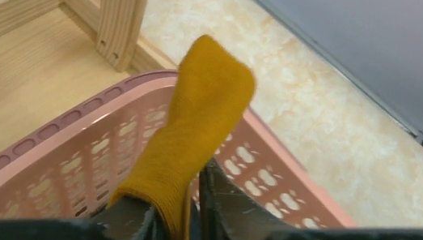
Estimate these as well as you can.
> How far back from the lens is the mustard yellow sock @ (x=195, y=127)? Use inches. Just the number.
4.8
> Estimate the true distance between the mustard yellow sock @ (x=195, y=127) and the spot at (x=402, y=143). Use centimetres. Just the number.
47.6
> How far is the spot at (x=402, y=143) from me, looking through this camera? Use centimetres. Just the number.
51.1
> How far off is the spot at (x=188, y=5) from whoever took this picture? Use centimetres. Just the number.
51.5
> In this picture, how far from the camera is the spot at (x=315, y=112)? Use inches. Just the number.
19.2
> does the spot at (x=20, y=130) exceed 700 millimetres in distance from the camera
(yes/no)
no
